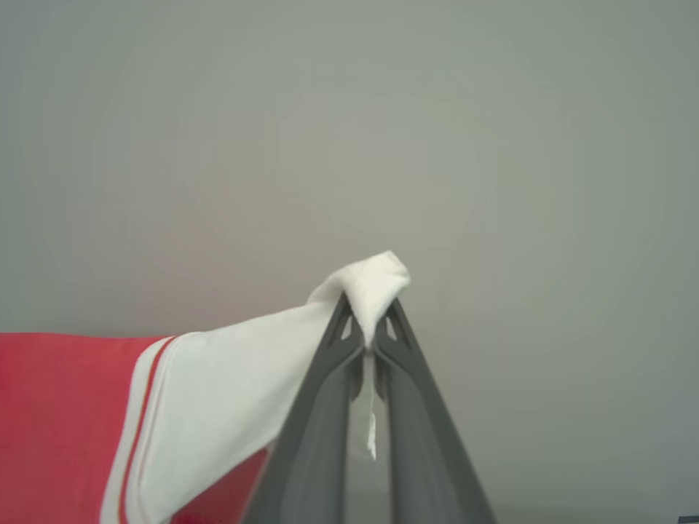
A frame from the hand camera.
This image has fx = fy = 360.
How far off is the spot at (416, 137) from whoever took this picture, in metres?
Roughly 0.279 m.
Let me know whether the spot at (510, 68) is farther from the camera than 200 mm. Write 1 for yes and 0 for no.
1
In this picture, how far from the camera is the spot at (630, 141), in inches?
About 10.2 in from the camera.
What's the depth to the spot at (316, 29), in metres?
Roughly 0.263 m from the viewpoint.
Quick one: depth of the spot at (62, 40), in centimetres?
Looks like 27.8 cm.
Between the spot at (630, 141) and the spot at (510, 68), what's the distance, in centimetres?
Roughly 10.8 cm.
